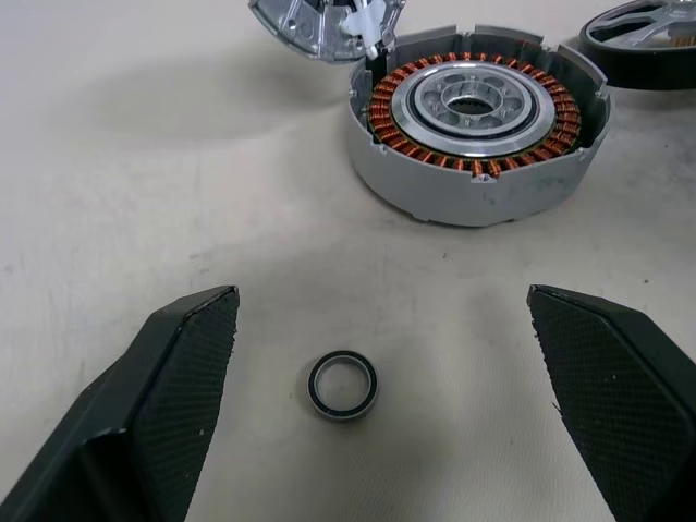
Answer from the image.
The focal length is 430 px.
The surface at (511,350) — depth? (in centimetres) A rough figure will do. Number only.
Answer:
12
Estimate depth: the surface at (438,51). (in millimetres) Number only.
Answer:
185
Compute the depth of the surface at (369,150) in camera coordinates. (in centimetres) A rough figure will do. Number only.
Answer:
15
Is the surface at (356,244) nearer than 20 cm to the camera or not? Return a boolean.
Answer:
true
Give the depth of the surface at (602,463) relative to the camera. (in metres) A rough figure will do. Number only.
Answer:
0.07
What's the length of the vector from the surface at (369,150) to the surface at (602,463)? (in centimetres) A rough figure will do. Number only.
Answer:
11
